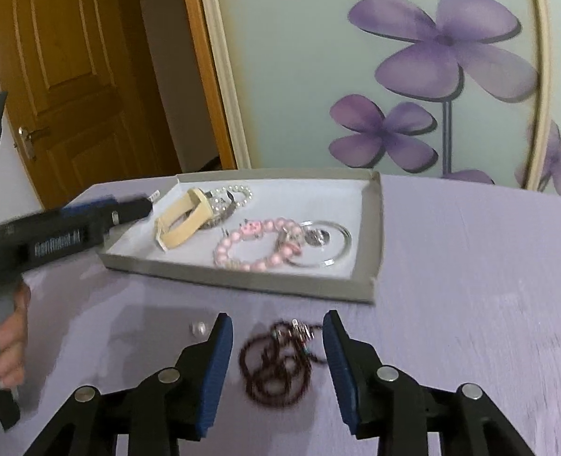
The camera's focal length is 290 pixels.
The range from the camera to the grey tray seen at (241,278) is 22.7 cm.
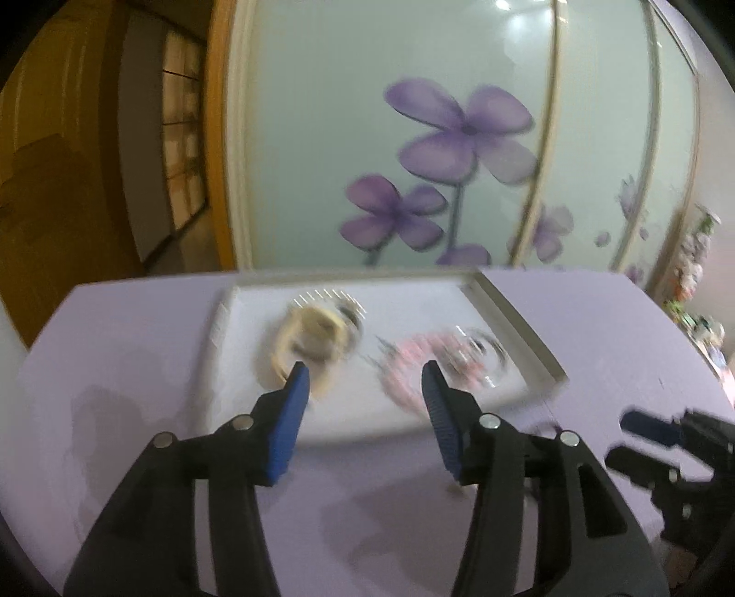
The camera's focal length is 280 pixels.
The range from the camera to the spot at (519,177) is 66.9 cm.
